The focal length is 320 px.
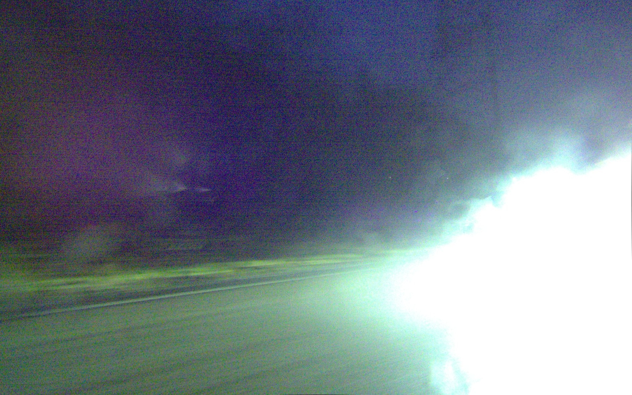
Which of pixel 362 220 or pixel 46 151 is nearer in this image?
pixel 46 151

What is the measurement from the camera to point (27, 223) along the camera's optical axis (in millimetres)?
7860

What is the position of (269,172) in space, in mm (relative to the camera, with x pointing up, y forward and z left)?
(1152, 14340, 2180)

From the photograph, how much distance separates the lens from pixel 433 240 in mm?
12954

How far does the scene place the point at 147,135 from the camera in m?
9.58

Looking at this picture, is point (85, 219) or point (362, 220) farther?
point (362, 220)

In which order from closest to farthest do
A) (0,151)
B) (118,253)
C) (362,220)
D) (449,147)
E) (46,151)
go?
(118,253) → (0,151) → (46,151) → (362,220) → (449,147)

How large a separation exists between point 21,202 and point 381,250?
978cm

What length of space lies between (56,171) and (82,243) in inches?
144

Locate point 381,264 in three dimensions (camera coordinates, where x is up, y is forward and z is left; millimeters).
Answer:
(-1508, 7869, -1544)

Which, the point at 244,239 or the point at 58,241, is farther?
the point at 244,239

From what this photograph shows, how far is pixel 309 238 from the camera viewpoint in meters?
11.1

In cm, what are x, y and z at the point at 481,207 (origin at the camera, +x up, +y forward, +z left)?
(-43, 1885, -950)

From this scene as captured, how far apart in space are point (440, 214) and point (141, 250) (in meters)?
13.5

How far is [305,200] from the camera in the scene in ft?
44.2

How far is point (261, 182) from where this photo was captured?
1356 centimetres

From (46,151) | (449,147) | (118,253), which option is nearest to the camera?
(118,253)

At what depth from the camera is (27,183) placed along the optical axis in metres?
8.65

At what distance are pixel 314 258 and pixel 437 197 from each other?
12.7 metres

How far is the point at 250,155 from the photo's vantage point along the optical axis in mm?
13840

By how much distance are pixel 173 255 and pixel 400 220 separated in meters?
9.67

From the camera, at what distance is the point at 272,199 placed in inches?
496

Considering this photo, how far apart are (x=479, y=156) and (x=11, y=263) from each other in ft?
80.8
